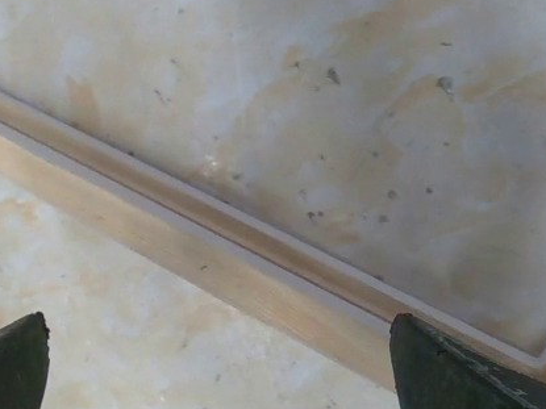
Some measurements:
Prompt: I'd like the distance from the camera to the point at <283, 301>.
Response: It's roughly 0.163 metres from the lens.

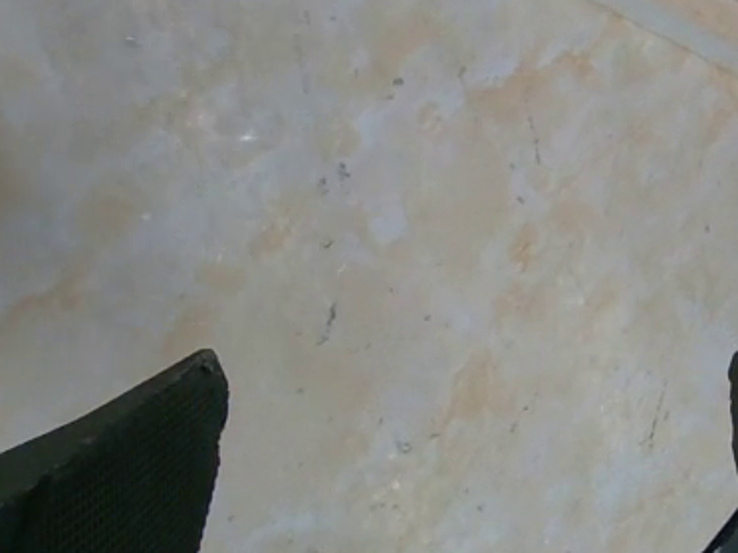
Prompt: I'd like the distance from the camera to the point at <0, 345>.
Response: It's roughly 0.186 metres from the lens.

